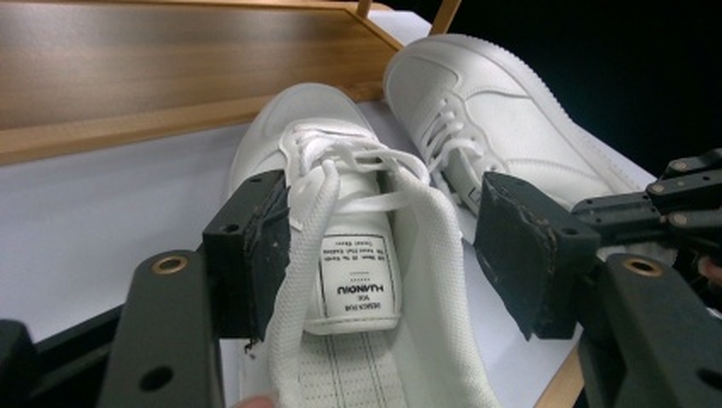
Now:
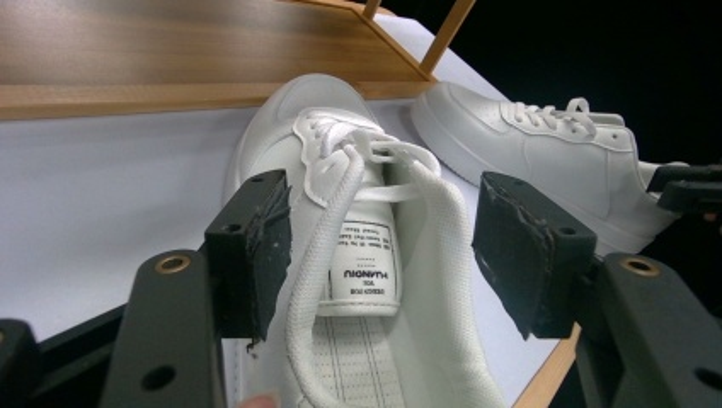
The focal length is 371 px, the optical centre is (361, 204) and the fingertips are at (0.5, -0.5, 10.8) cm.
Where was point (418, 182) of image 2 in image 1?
[405, 190]
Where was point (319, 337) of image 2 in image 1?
[319, 355]
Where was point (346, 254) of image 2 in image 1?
[338, 269]
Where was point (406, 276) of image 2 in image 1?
[404, 285]
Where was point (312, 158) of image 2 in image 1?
[293, 177]
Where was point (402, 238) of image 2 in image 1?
[400, 247]
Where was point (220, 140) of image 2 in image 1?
[215, 160]
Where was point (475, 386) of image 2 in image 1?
[475, 402]
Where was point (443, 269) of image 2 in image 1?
[435, 280]
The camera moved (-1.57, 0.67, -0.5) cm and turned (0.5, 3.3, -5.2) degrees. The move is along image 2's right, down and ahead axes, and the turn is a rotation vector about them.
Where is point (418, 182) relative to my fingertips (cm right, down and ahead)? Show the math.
Same point in image 1: (405, 190)
Lens distortion: small
Without the rotation = (405, 190) rotated by (-0.5, -3.3, 5.2) degrees = (384, 196)
Shift in x = 384 - 418 = -34 px
Pixels from centre = 384 - 361 = 23 px
Depth = (focal length × move right - pixels from centre × move ahead) / shift = (371 × (-1.57) - 23 × (-0.5)) / (-34) = (-582.47 - (-11.5)) / (-34) = -570.97 / (-34) = 16.8 cm
Right of the camera = (x - centre x) × depth / focal length = (418 - 361) × 16.8 / 371 = 2.6 cm
Down from the camera = (y - centre y) × depth / focal length = (182 - 204) × 16.8 / 371 = -1.0 cm
From the fingertips = (right, down, depth) - fingertips = (2.6, -1.0, 16.8) - (0.5, -0.5, 10.8) = (2.1, -0.5, 6.0) cm
Between the fingers? no
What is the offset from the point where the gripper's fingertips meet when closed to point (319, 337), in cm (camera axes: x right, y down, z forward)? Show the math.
Same point in image 1: (319, 355)
Lens distortion: small
Without the rotation = (319, 355) rotated by (-0.5, -3.3, 5.2) degrees = (283, 355)
Shift in x = 283 - 319 = -36 px
Pixels from centre = 283 - 361 = -78 px
Depth = (focal length × move right - pixels from centre × move ahead) / shift = (371 × (-1.57) - (-78) × (-0.5)) / (-36) = (-582.47 - 39) / (-36) = -621.47 / (-36) = 17.3 cm
Right of the camera = (x - centre x) × depth / focal length = (319 - 361) × 17.3 / 371 = -2.0 cm
Down from the camera = (y - centre y) × depth / focal length = (337 - 204) × 17.3 / 371 = 6.2 cm
From the fingertips = (right, down, depth) - fingertips = (-2.0, 6.2, 17.3) - (0.5, -0.5, 10.8) = (-2.5, 6.7, 6.5) cm
Between the fingers? no
